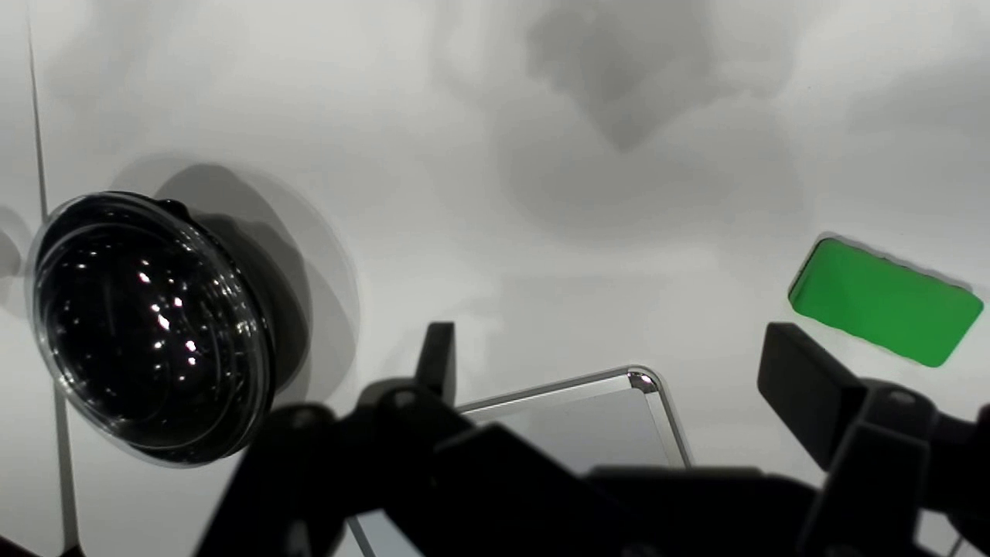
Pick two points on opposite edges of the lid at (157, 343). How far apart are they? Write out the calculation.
True span ~ 25.3 cm
Edge pixels: (85, 196), (213, 458)
Span in pixels = sqrt((213 - 85)**2 + (458 - 196)**2) = 292 px
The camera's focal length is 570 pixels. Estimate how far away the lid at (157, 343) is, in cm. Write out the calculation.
Distance from the camera = focal length * true span / span in pixels = 570 * 25.3 / 292 = 49.4 cm
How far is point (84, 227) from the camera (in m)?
0.482
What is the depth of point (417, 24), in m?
0.441
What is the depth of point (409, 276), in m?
0.515
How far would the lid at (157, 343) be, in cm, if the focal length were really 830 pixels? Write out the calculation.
Distance from the camera = focal length * true span / span in pixels = 830 * 25.3 / 292 = 71.9 cm
